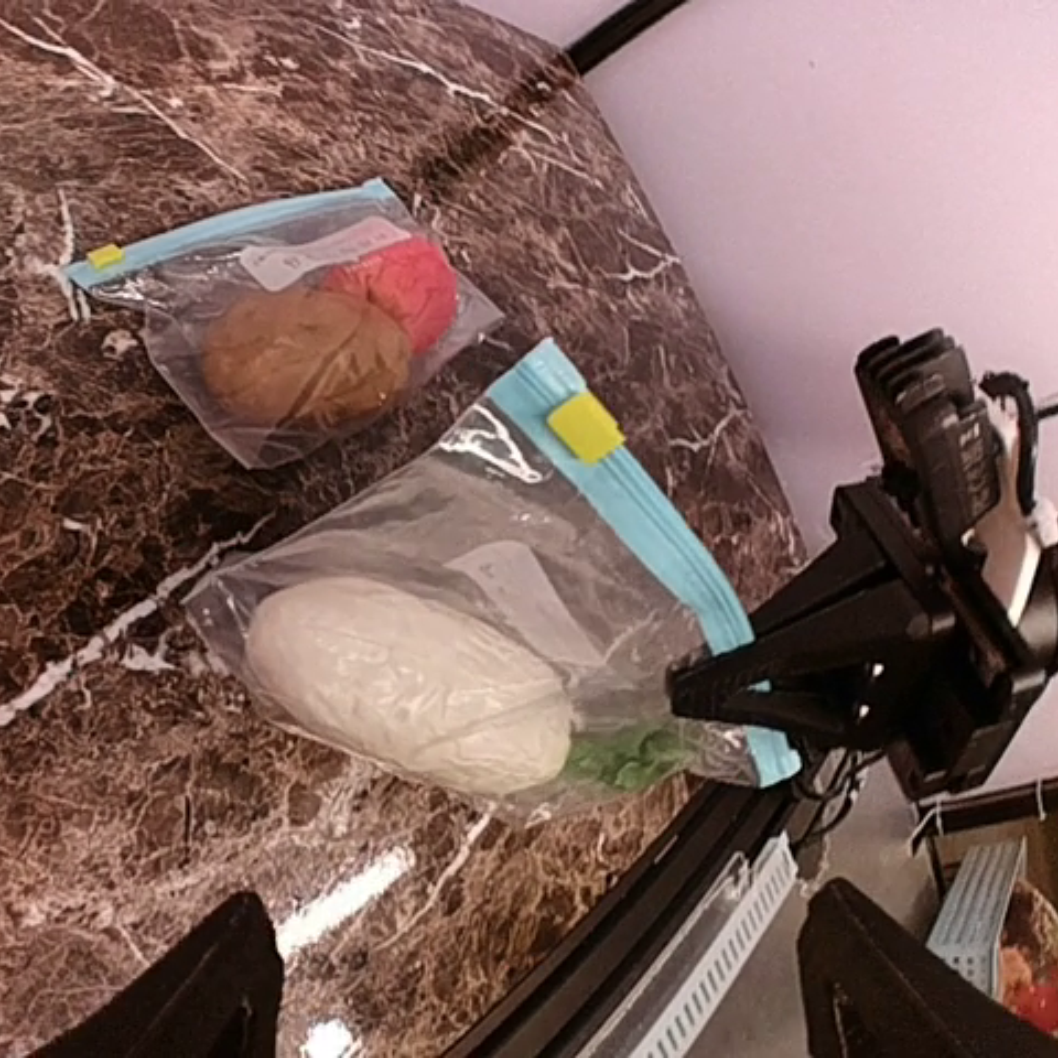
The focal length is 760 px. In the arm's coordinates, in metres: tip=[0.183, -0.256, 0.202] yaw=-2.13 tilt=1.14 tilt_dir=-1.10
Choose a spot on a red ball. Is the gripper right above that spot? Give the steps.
Red ball: pixel (408, 276)
Spot straight below the gripper: (113, 879)
Error right in the picture ≈ 0.059 m
Error up in the picture ≈ 0.256 m
Picture right, in the arm's axes = (cos(yaw), sin(yaw)) = (cos(-2.13), sin(-2.13)) = (-0.531, -0.848)
Picture up, in the arm's axes = (-sin(yaw), cos(yaw)) = (0.848, -0.531)
Move = error right · picture right + error up · picture up = 0.059 · (-0.531, -0.848) + 0.256 · (0.848, -0.531) = (0.186, -0.186) m
Goal = tip + move = (0.183, -0.256) + (0.186, -0.186) = (0.369, -0.442) m
Distance to move = √(0.186² + (-0.186)²) = 0.263 m
Lined up (within 0.02 m)? 0.263 ≥ 0.02, so no
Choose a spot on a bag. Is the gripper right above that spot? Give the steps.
Bag: pixel (303, 314)
Spot straight below the gripper: (113, 879)
Error right in the picture ≈ 0.016 m
Error up in the picture ≈ 0.212 m
Picture right, in the arm's axes = (cos(yaw), sin(yaw)) = (cos(-2.13), sin(-2.13)) = (-0.531, -0.848)
Picture up, in the arm's axes = (-sin(yaw), cos(yaw)) = (0.848, -0.531)
Move = error right · picture right + error up · picture up = 0.016 · (-0.531, -0.848) + 0.212 · (0.848, -0.531) = (0.171, -0.126) m
Goal = tip + move = (0.183, -0.256) + (0.171, -0.126) = (0.354, -0.382) m
Distance to move = √(0.171² + (-0.126)²) = 0.212 m
Lined up (within 0.02 m)? 0.212 ≥ 0.02, so no
